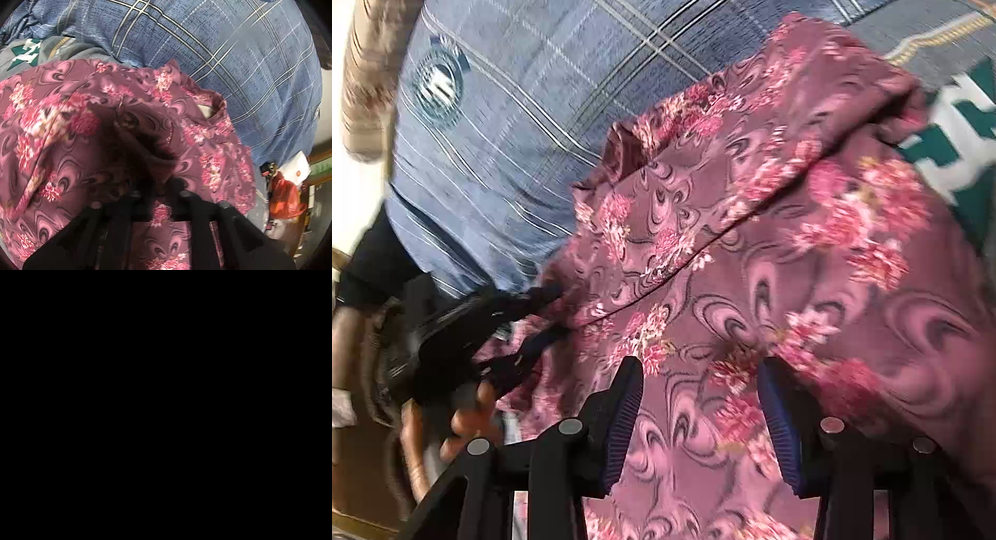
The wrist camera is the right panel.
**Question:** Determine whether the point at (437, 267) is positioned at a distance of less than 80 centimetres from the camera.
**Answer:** yes

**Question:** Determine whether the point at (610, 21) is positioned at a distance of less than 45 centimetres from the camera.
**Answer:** yes

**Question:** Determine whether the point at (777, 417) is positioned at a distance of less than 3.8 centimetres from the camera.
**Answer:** no

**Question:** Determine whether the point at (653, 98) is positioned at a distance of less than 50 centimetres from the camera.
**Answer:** yes

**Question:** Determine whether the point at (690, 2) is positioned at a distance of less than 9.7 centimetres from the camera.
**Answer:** no

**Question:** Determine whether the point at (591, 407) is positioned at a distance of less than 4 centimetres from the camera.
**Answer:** no

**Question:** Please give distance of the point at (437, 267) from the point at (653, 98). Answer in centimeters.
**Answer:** ~53.9 centimetres

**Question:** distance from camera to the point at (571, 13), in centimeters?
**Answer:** It's about 23.1 centimetres away.

